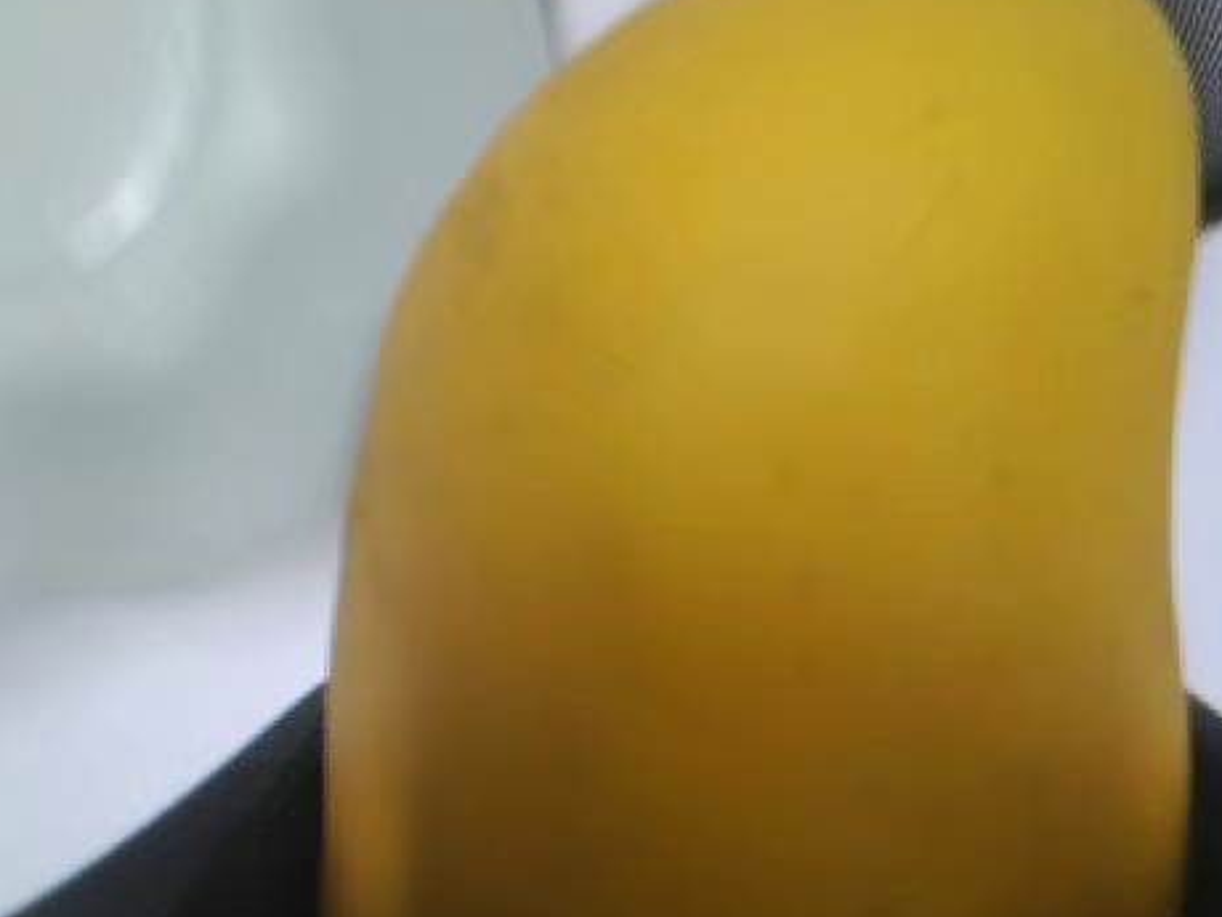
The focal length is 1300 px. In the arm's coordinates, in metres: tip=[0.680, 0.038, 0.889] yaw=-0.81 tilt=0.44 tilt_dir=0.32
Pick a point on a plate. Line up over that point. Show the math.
Plate: pixel (110, 213)
Where the gripper would land: (610, 645)
Gap right in the picture: about -0.083 m
Gap up in the picture: about 0.072 m
Picture right, in the arm's axes = (cos(yaw), sin(yaw)) = (cos(-0.81), sin(-0.81)) = (0.689, -0.724)
Picture up, in the arm's axes = (-sin(yaw), cos(yaw)) = (0.724, 0.689)
Move = gap right * picture right + gap up * picture up = -0.083 * (0.689, -0.724) + 0.072 * (0.724, 0.689) = (-0.005, 0.110) m
Target = tip + move = (0.680, 0.038) + (-0.005, 0.110) = (0.675, 0.148) m
Length of the move = sqrt((-0.005)^2 + 0.110^2) = 0.110 m
Lined up before the move (within 0.02 m)? 0.110 >= 0.02, so no
